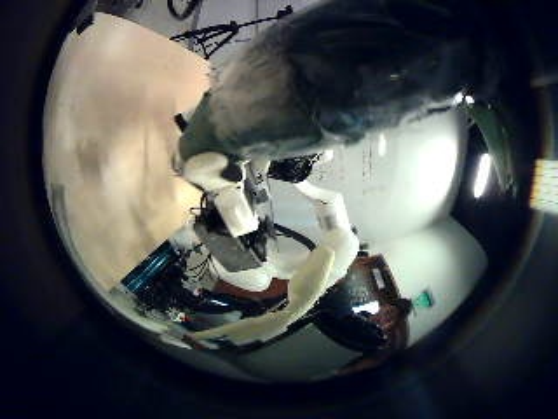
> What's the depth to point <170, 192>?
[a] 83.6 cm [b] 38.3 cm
b
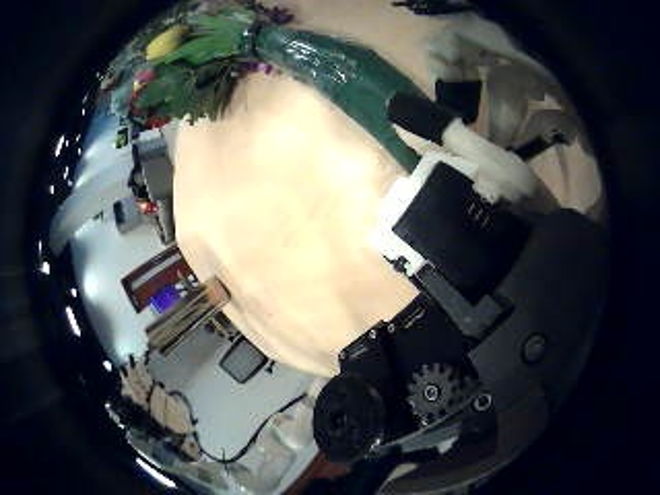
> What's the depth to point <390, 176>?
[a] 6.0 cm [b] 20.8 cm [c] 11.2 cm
c
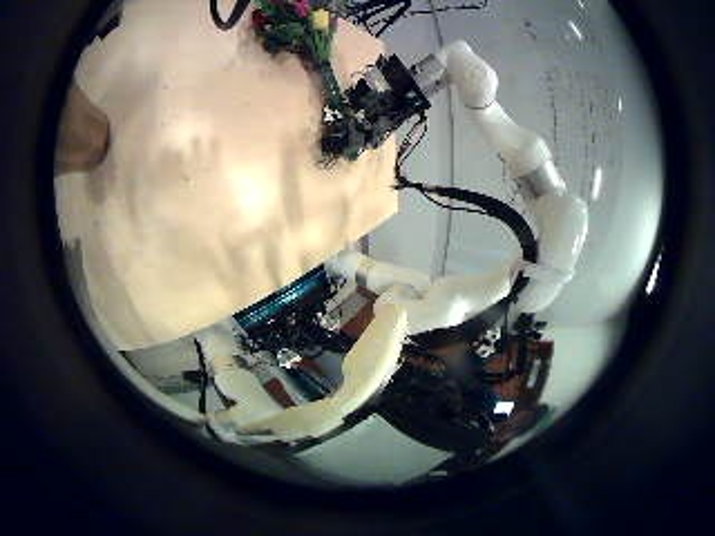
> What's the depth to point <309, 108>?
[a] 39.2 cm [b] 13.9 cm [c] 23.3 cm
a
